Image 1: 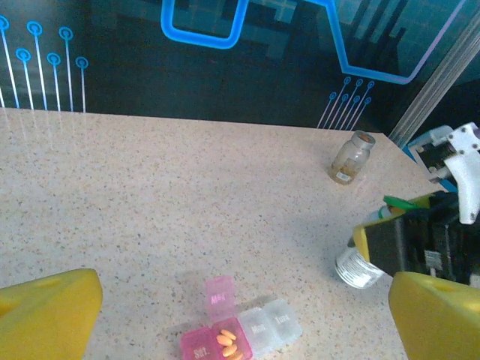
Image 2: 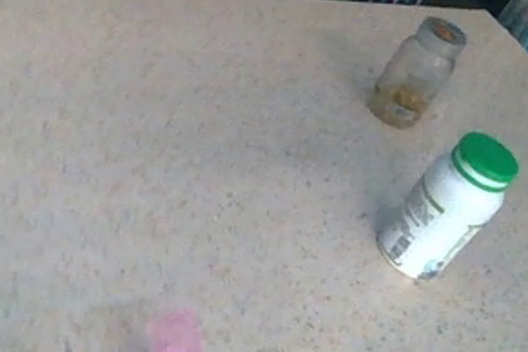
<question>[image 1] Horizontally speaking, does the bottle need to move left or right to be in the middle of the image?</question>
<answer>left</answer>
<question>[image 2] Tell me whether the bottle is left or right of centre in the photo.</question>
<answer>right</answer>
